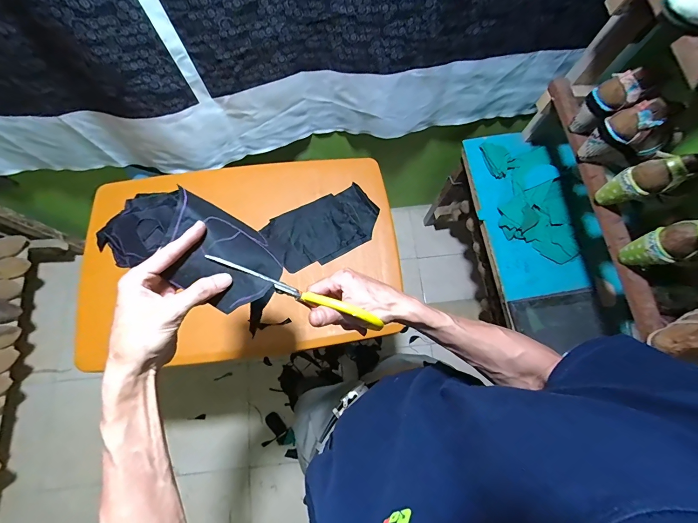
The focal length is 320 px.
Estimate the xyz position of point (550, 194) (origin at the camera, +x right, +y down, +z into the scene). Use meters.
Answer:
(0.578, -0.191, 0.928)

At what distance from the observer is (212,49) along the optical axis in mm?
636

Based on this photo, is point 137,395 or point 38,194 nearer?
point 137,395

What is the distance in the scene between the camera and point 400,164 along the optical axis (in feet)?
4.52

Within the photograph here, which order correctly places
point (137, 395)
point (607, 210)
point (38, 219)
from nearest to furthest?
point (137, 395)
point (607, 210)
point (38, 219)

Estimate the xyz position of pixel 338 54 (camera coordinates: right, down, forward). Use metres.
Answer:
(-0.023, -0.460, 0.718)

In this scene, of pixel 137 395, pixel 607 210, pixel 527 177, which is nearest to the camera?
pixel 137 395

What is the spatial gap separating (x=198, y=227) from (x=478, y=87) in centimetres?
82.4

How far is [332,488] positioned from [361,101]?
0.84 m

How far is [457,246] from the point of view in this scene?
62.60 inches

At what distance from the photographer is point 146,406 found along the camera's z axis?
1.026 feet

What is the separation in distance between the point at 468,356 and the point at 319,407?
41.3cm

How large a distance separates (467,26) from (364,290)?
2.085 ft

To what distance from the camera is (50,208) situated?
1187 millimetres

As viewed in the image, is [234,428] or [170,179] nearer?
[170,179]

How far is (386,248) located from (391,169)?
745mm

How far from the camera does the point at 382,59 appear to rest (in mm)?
729

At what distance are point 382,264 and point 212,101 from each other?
558mm

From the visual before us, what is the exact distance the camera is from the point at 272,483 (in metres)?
1.30

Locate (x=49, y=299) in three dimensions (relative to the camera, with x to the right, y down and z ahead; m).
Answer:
(-1.393, 0.179, 1.509)

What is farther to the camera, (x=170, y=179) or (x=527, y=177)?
(x=527, y=177)

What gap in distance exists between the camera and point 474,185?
997 mm

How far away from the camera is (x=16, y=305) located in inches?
48.31
